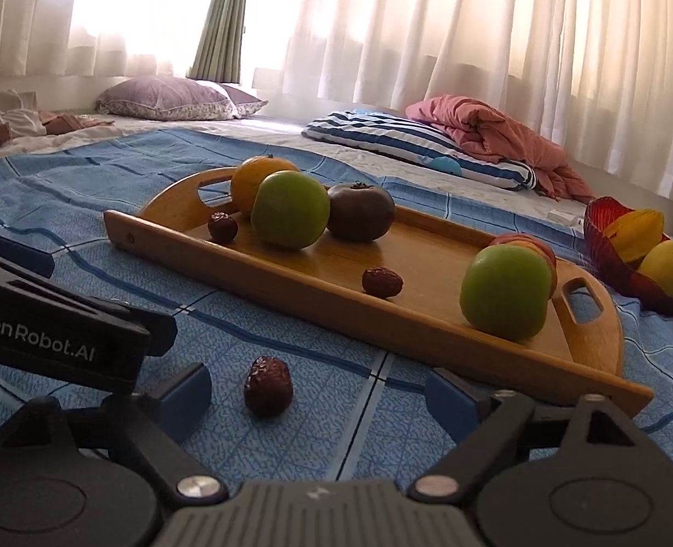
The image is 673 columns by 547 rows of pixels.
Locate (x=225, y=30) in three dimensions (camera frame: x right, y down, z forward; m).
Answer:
(-0.476, -1.066, 1.513)

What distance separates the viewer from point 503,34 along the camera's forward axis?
1366 millimetres

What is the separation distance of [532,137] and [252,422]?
52.42 inches

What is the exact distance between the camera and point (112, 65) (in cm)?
116.7

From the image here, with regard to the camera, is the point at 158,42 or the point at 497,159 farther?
the point at 158,42

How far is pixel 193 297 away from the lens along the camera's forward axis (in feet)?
0.75

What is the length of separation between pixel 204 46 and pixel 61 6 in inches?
28.54

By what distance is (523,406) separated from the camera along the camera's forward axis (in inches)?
3.27

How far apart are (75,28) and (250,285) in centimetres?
132.5

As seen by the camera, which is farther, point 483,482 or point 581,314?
point 581,314

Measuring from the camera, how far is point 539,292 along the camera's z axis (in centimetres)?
21.1

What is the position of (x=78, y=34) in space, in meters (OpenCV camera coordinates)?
(-0.831, -0.784, 0.962)

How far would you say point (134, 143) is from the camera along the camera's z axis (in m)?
0.58

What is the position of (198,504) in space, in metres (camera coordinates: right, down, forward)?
(-0.021, 0.035, 0.052)

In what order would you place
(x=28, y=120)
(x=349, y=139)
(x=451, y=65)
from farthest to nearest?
(x=451, y=65), (x=349, y=139), (x=28, y=120)

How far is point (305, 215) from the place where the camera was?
0.926 ft

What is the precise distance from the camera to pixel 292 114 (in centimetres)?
174.1

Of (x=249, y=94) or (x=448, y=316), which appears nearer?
(x=448, y=316)

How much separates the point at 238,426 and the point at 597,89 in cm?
183.2

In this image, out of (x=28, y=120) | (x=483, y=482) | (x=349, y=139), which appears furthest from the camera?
(x=349, y=139)

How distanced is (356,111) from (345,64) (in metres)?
0.42

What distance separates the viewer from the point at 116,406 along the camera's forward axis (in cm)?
7.7

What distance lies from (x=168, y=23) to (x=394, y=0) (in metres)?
0.96
